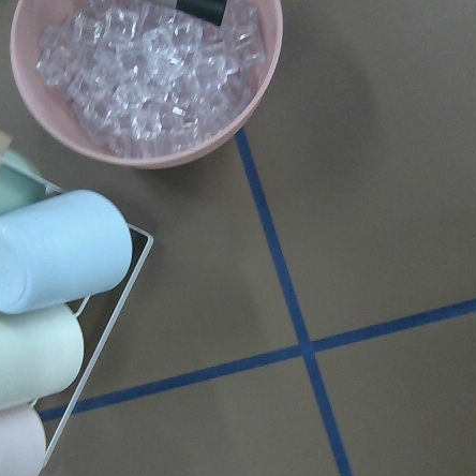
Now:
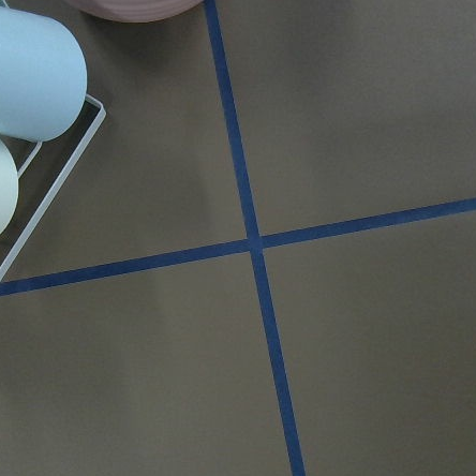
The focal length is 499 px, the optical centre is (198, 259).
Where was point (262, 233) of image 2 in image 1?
[312, 338]
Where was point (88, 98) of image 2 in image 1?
[136, 229]
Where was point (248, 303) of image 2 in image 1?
[305, 408]
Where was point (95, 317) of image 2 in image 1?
[164, 430]
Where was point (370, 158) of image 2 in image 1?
[412, 253]
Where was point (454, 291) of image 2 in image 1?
out of view
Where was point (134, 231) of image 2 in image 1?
[191, 346]
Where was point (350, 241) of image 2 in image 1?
[400, 338]
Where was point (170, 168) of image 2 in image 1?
[218, 284]
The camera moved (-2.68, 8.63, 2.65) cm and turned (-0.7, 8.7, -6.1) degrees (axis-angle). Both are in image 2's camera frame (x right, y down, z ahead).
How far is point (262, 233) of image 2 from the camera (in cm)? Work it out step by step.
Match in image 1: (312, 338)
Lens distortion: small
Corrected for the turn = (312, 338) rotated by (0.7, -8.7, 6.1) degrees = (226, 338)
Parallax in y = 338 - 233 = 105 px
Pixels from centre = 338 - 259 = 79 px
Depth = (focal length · move down - pixels from centre · move ahead) / parallax = (499 · 8.63 - 79 · 2.65) / 105 = (4306.37 - 209.35) / 105 = 4097.02 / 105 = 39.0 cm
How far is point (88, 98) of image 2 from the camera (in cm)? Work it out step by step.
Match in image 1: (136, 229)
Lens distortion: small
Corrected for the turn = (136, 229) rotated by (0.7, -8.7, 6.1) degrees = (61, 211)
Parallax in y = 211 - 98 = 113 px
Pixels from centre = 211 - 259 = -48 px
Depth = (focal length · move down - pixels from centre · move ahead) / parallax = (499 · 8.63 - (-48) · 2.65) / 113 = (4306.37 - (-127.2)) / 113 = 4433.57 / 113 = 39.2 cm
